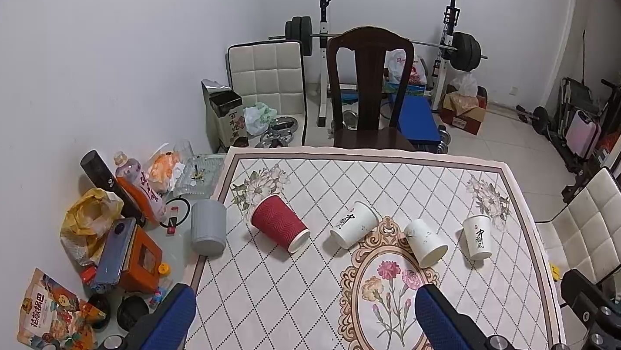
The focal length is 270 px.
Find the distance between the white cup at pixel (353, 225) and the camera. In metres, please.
0.545 m

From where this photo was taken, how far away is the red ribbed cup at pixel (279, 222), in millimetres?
547 mm

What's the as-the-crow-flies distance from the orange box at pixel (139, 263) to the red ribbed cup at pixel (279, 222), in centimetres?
31.9 cm

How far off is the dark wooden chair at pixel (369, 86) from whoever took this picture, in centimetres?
118.8 cm

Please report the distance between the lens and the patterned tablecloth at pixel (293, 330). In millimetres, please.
475 mm

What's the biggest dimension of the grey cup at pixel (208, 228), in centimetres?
12.8 cm

